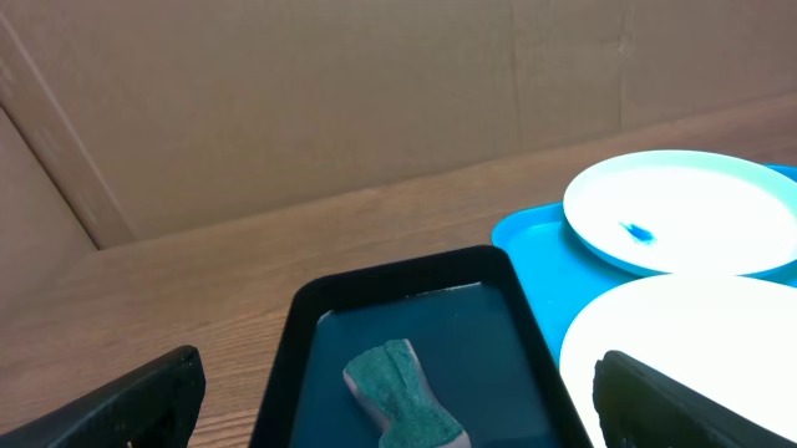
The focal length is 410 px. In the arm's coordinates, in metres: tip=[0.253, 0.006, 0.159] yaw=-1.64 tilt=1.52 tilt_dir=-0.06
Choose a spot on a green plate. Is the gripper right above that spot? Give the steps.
Green plate: pixel (674, 336)
Spot straight below the gripper: below the image
Gap right in the image ≈ 0.153 m
Gap up in the image ≈ 0.131 m
Image right, in the arm's axes = (cos(yaw), sin(yaw)) = (cos(-1.64), sin(-1.64)) = (-0.069, -0.998)
Image up, in the arm's axes = (-sin(yaw), cos(yaw)) = (0.998, -0.069)
Move = gap right × image right + gap up × image up = 0.153 × (-0.069, -0.998) + 0.131 × (0.998, -0.069) = (0.120, -0.162) m
Target = tip + move = (0.253, 0.006) + (0.120, -0.162) = (0.373, -0.156) m
Distance to move = √(0.120² + (-0.162)²) = 0.202 m
Lined up (within 0.02 m)? 0.202 ≥ 0.02, so no
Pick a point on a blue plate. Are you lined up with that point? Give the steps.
Blue plate: pixel (679, 213)
Spot straight below the gripper: below the image
Gap right in the image ≈ 0.233 m
Gap up in the image ≈ 0.266 m
Image right, in the arm's axes = (cos(yaw), sin(yaw)) = (cos(-1.64), sin(-1.64)) = (-0.069, -0.998)
Image up, in the arm's axes = (-sin(yaw), cos(yaw)) = (0.998, -0.069)
Move = gap right × image right + gap up × image up = 0.233 × (-0.069, -0.998) + 0.266 × (0.998, -0.069) = (0.249, -0.251) m
Target = tip + move = (0.253, 0.006) + (0.249, -0.251) = (0.502, -0.245) m
Distance to move = √(0.249² + (-0.251)²) = 0.354 m
Lined up (within 0.02 m)? 0.354 ≥ 0.02, so no
